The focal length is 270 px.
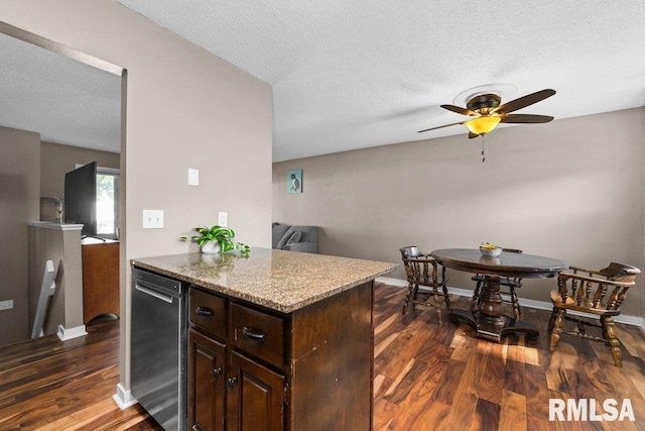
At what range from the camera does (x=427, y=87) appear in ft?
8.29

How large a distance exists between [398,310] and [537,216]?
2.18 metres

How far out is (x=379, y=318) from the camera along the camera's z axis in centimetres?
312

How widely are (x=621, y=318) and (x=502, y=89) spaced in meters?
2.94

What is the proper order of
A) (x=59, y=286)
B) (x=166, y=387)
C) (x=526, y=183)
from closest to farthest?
(x=166, y=387) → (x=59, y=286) → (x=526, y=183)

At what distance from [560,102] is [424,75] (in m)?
1.69

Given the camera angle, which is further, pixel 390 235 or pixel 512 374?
pixel 390 235

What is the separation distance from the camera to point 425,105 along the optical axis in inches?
116

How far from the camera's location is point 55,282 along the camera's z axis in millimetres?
2764

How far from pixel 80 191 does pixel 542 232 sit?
5456mm

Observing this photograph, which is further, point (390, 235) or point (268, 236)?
point (390, 235)

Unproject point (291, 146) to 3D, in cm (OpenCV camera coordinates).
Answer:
(-55, -123, 480)

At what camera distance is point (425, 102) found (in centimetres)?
287

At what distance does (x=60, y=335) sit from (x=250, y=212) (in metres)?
2.14

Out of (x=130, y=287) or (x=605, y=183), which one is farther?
(x=605, y=183)

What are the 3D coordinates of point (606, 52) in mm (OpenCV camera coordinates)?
(2059, -1178, 1940)

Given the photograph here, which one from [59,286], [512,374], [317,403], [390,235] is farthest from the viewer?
[390,235]

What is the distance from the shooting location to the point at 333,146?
4.78 m

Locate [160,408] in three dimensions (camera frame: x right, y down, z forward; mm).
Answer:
(-849, 1010, 1402)

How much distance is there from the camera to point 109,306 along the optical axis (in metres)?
2.86

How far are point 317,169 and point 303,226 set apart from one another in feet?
3.97

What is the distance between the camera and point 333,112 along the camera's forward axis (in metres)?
3.19

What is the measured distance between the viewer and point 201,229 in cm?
190
